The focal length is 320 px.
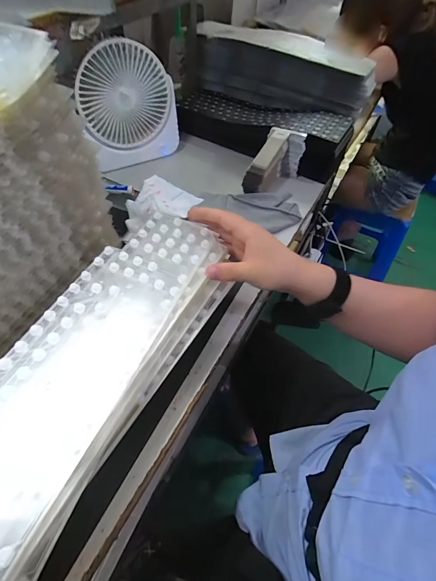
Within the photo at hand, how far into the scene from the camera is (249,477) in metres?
1.06

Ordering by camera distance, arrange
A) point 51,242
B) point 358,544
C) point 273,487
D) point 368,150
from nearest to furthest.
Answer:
point 358,544 → point 51,242 → point 273,487 → point 368,150

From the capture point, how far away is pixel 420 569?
190 millimetres

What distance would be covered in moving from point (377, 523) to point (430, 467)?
0.204 feet

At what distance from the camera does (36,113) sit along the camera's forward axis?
0.30m

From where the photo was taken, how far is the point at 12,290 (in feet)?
1.12

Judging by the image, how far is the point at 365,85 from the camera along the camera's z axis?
0.70 metres

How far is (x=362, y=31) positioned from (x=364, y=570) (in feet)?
4.28

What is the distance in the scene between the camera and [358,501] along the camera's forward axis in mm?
270

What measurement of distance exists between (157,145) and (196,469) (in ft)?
3.45

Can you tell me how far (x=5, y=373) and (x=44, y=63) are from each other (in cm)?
27.5

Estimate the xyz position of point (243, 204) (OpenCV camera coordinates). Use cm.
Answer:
(4.6, -15.6, 58.3)

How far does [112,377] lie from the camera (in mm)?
292

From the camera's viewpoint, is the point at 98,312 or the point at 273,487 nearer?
the point at 98,312

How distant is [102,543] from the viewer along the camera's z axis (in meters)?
0.28

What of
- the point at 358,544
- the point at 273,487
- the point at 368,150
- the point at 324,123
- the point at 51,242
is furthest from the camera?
the point at 368,150

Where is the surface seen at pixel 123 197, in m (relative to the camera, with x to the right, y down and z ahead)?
(-0.173, -0.170, 0.586)

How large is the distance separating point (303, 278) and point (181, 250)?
14.8 cm

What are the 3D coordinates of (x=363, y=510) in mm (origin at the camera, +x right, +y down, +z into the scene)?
(117, 177, 258)

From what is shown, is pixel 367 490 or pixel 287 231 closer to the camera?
pixel 367 490

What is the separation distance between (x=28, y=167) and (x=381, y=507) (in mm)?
415

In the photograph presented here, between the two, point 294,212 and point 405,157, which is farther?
point 405,157

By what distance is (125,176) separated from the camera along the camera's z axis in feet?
2.15
